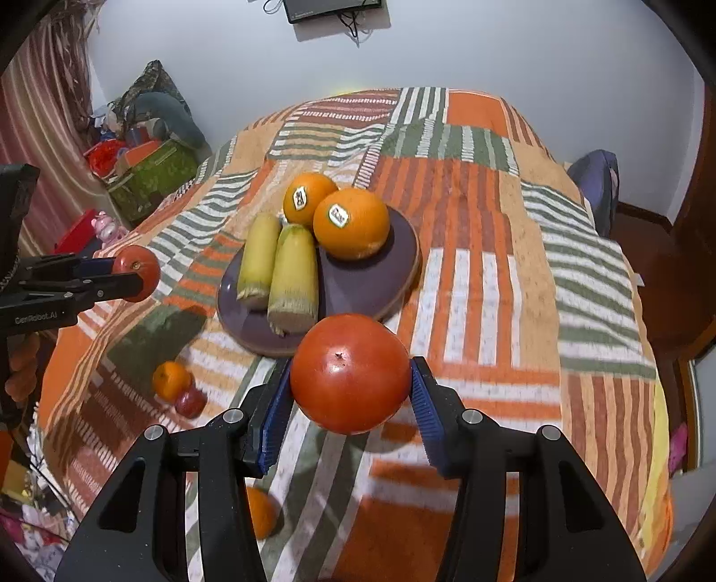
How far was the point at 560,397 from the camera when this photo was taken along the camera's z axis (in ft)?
0.446

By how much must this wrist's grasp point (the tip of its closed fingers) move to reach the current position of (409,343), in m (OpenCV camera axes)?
(0.040, -0.005, 0.057)

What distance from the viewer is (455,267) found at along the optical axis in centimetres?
21.8

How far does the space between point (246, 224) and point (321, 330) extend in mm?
280

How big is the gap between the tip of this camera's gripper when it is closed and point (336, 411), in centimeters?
3.9

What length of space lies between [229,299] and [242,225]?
131 millimetres

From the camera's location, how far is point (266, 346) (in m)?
0.198

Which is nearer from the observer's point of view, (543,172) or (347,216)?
(347,216)

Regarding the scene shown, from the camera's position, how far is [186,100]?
107.9 cm

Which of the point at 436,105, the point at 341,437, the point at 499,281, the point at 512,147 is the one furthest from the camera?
the point at 436,105

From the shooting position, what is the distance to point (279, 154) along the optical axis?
1.409 ft

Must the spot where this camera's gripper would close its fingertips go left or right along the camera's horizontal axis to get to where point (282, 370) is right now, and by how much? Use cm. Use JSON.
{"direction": "left", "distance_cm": 2.8}

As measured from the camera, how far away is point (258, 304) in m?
0.227

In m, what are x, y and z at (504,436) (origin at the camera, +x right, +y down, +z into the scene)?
(0.046, 0.041, 0.065)

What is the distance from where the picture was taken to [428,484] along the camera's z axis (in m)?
0.123

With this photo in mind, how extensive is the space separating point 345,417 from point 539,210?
1.106 feet

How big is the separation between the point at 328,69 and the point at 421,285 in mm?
1246

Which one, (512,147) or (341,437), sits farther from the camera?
(512,147)

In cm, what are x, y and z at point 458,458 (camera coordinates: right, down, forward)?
(2.9, 4.3, 6.1)

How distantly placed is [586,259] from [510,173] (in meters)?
0.176

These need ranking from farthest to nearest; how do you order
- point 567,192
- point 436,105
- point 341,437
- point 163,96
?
point 163,96, point 436,105, point 567,192, point 341,437

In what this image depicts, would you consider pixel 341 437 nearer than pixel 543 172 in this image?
Yes

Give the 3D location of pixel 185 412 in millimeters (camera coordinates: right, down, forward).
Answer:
(-126, 88, 171)

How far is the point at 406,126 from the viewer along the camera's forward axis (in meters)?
0.385

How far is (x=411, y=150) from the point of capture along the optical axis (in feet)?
1.164

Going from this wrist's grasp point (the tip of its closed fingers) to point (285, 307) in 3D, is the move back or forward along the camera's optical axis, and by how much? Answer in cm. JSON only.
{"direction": "forward", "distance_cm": 5.9}

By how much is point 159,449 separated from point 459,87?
4.455ft
